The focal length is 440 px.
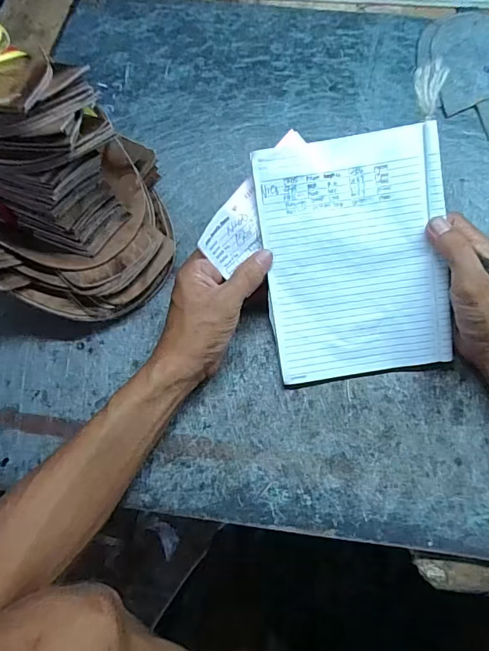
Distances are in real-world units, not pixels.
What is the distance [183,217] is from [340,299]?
19.0cm

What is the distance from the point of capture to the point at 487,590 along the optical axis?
324 millimetres

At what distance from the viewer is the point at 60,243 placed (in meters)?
0.39

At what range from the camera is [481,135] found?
483 mm

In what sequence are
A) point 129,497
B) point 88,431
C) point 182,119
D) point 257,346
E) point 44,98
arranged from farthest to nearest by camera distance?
point 182,119 > point 257,346 > point 129,497 > point 88,431 > point 44,98

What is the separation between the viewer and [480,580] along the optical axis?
32.7 centimetres

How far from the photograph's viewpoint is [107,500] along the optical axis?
1.093ft

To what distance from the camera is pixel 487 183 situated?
1.503ft

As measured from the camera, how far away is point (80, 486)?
31.8 centimetres

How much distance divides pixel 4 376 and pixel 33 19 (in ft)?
1.58

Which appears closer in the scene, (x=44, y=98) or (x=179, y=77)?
(x=44, y=98)

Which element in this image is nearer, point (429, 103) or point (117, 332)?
point (429, 103)

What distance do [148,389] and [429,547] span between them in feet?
0.79

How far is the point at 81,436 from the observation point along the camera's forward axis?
326mm

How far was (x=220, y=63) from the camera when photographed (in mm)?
544

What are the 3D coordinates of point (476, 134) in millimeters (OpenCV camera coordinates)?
(262, -216, 484)

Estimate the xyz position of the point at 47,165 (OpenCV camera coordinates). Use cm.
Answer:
(-14.0, -11.4, 32.0)

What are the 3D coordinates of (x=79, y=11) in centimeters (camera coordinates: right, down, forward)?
(-21.5, -41.2, 58.2)

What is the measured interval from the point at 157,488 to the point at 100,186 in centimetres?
25.3

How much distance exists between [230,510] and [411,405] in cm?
17.3

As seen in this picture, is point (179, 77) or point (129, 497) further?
point (179, 77)

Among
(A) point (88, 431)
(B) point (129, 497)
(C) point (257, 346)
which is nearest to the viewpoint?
(A) point (88, 431)

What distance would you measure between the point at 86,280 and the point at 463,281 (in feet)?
1.00
